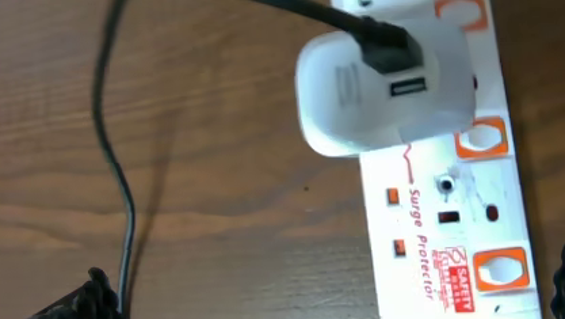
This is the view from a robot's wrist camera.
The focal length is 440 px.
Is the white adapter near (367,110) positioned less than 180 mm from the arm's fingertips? Yes
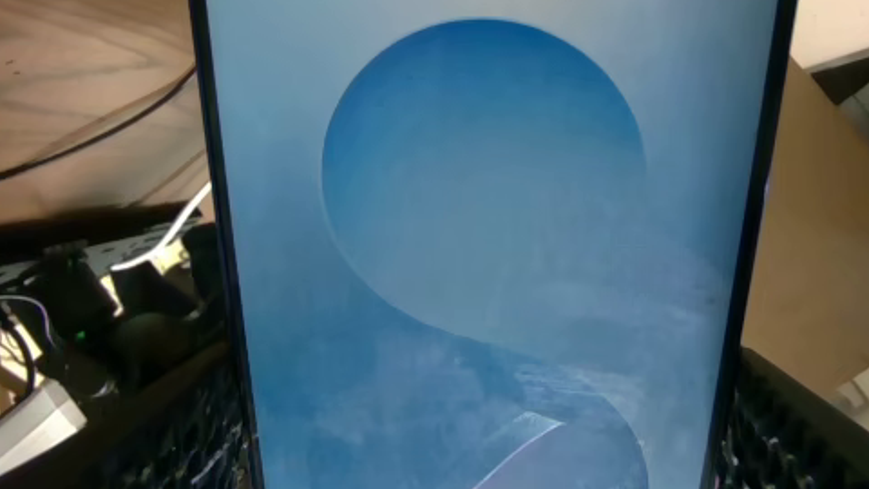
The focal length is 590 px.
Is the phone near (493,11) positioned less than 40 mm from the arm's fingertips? No
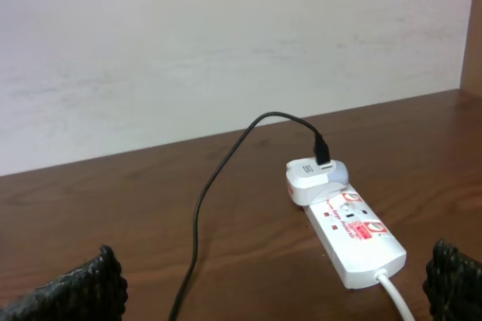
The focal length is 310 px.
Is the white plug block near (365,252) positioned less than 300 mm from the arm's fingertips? Yes
